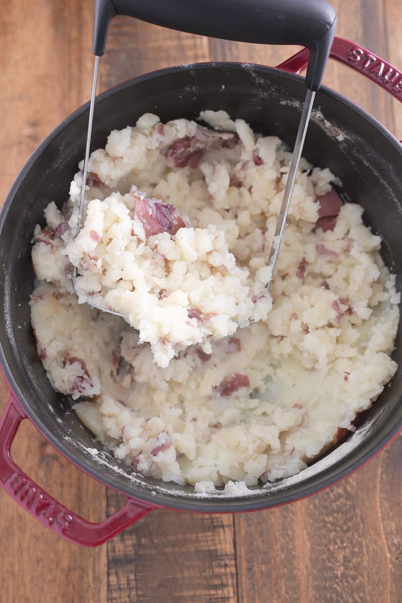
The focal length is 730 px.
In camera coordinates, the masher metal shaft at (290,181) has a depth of 39.5 cm.
